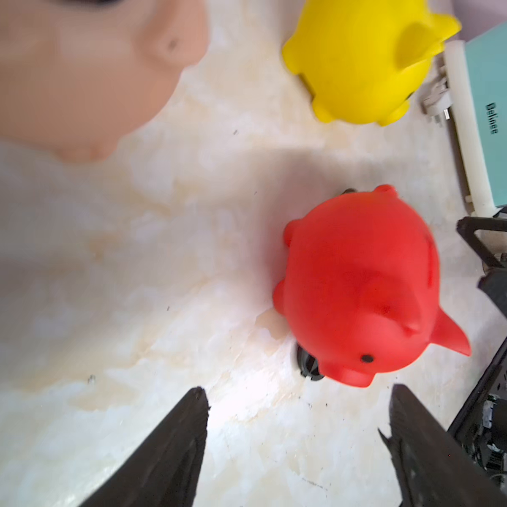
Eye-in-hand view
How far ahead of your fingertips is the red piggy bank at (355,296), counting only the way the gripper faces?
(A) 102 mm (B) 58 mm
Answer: (B) 58 mm
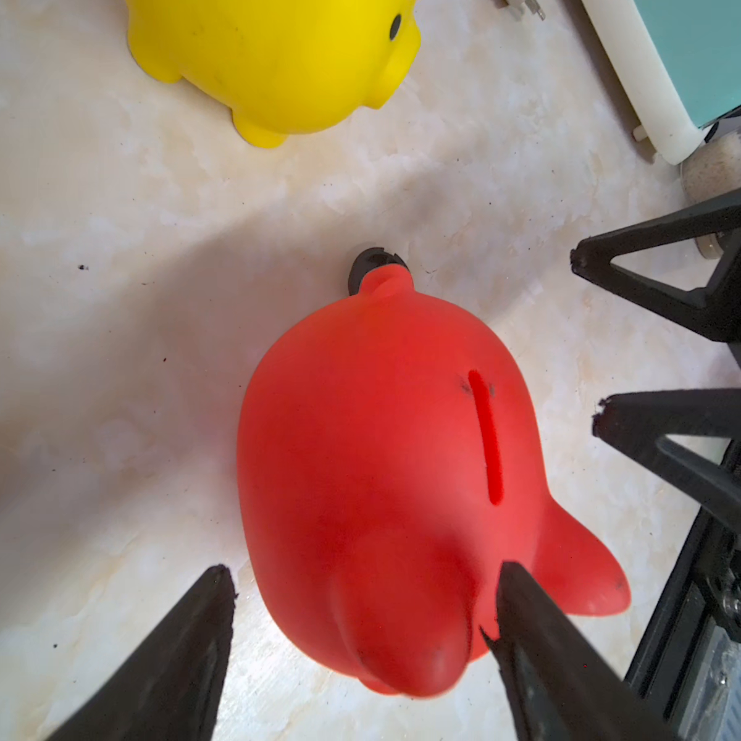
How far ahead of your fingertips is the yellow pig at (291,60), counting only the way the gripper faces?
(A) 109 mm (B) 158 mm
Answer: (A) 109 mm
